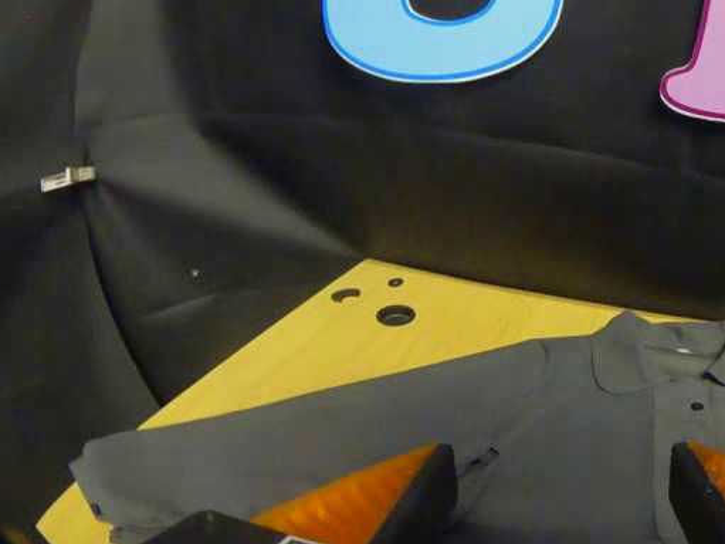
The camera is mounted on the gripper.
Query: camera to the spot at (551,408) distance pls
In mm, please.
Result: It's about 414 millimetres away.
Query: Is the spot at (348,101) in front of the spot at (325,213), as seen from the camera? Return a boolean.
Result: true
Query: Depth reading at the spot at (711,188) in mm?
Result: Depth: 365 millimetres.
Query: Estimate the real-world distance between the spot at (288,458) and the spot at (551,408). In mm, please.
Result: About 270 millimetres apart.
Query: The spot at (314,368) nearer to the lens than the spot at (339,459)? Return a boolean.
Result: false
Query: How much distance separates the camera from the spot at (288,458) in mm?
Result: Around 405 millimetres.
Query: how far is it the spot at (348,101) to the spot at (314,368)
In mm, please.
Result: Straight line: 371 millimetres.
